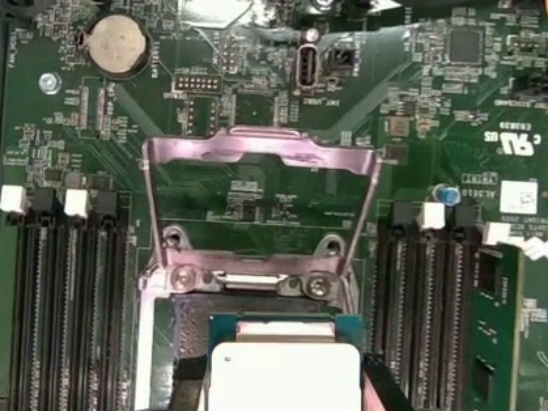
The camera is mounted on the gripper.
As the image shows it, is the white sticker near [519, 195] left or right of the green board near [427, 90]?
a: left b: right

b

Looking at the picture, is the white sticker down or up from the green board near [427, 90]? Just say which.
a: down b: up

a

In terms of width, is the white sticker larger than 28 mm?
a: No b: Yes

a

